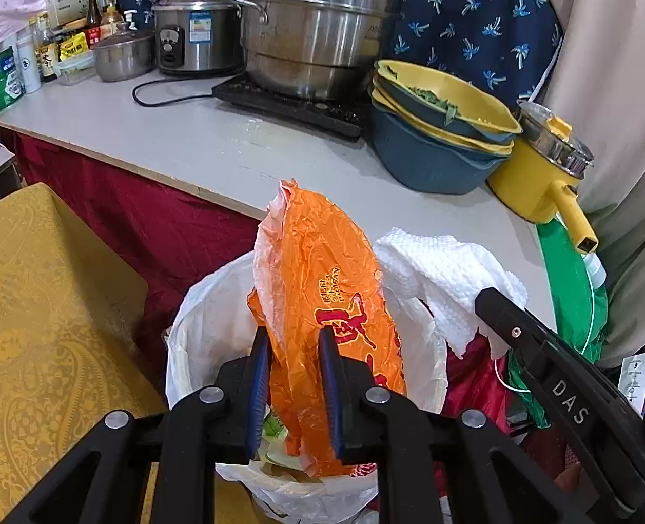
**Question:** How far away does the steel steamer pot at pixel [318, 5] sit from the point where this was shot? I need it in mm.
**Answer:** The steel steamer pot at pixel [318, 5] sits about 336 millimetres away.

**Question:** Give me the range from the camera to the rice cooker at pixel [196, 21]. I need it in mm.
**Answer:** About 489 millimetres from the camera.

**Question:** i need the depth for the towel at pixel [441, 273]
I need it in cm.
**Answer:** It's roughly 17.7 centimetres from the lens.

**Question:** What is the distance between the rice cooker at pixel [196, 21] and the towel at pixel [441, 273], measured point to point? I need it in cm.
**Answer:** ~69.1 centimetres

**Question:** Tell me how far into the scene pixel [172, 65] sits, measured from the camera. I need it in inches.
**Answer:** I'd estimate 22.1 inches.

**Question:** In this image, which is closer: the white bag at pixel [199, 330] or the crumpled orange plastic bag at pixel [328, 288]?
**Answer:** It's the crumpled orange plastic bag.

